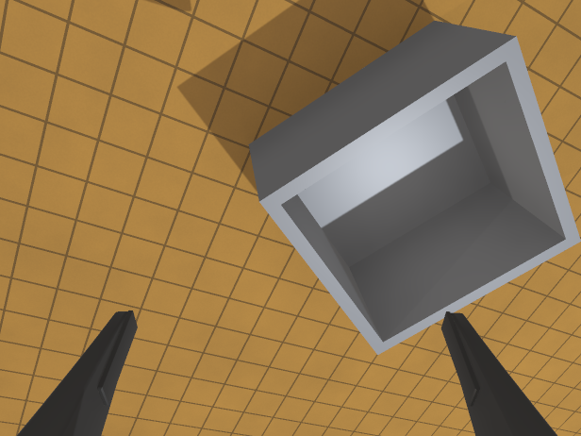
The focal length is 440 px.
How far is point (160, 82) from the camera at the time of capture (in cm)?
21.0

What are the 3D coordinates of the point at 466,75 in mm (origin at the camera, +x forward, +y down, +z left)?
(159, -51, -63)

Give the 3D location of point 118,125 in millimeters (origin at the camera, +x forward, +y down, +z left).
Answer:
(216, -45, 84)

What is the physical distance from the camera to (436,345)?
322 mm

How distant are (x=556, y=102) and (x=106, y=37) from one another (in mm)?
235

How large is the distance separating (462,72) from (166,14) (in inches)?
5.06

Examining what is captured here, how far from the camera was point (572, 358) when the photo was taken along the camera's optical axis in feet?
1.154

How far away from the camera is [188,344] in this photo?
0.944ft

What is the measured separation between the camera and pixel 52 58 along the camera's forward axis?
19.9 cm

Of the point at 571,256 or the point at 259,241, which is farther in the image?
the point at 571,256

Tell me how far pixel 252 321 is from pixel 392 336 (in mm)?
103

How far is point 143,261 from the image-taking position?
25.4 centimetres

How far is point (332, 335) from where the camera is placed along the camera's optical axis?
302mm

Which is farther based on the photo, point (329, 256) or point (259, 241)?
point (259, 241)

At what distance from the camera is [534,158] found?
0.602ft

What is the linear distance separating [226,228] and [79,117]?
93 mm

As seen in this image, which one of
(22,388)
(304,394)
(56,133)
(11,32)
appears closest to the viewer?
(11,32)
